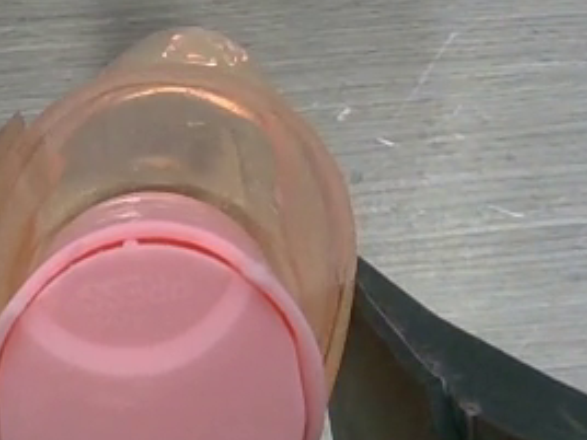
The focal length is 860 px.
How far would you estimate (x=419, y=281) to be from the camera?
12.32 inches

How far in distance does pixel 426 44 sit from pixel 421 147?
3.5 cm

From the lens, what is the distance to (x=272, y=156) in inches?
5.06

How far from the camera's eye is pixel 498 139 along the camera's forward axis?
30.6cm

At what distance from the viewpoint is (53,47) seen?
0.938 ft

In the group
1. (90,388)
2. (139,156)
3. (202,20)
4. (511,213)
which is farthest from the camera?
(511,213)

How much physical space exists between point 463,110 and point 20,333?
0.235 meters

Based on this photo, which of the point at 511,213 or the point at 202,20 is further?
the point at 511,213

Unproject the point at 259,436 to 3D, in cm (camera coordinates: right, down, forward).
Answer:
(-0.4, 2.4, 9.7)

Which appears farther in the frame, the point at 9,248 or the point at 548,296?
the point at 548,296

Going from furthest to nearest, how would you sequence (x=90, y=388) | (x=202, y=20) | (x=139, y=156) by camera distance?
(x=202, y=20)
(x=139, y=156)
(x=90, y=388)

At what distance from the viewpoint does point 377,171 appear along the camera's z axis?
30.4 centimetres

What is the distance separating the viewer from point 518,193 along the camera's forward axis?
1.018 ft

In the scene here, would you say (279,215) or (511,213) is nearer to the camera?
(279,215)

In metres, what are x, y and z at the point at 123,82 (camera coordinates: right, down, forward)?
(-0.026, -0.021, 0.128)

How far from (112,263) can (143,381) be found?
0.013 metres

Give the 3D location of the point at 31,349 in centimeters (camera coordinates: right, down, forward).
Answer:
(-2.8, 1.4, 9.1)

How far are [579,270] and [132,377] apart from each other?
0.253 m

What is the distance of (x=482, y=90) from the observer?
30.3 cm

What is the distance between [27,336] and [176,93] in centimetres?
4.9

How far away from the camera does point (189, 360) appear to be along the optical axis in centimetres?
9.4

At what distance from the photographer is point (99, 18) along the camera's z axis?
28.6cm
